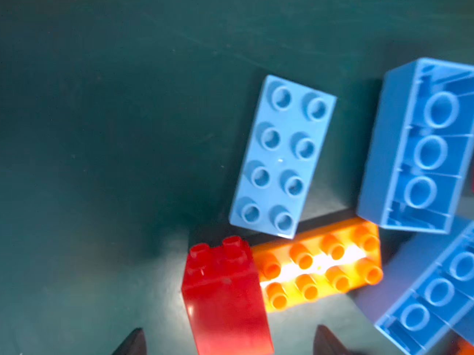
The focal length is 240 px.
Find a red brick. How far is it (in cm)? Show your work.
Pixel: (225, 308)
Opposite edges: (187, 311), (262, 294)
Apparent size = √((262 - 187)² + (311 - 294)²) = 77 px
Physical size ≈ 3.1 cm
Depth = focal length · physical size / apparent size = 240 · 3.1 / 77 = 9.7 cm
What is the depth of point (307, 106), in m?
0.10
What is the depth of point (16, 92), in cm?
10.6
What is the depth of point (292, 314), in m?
0.14
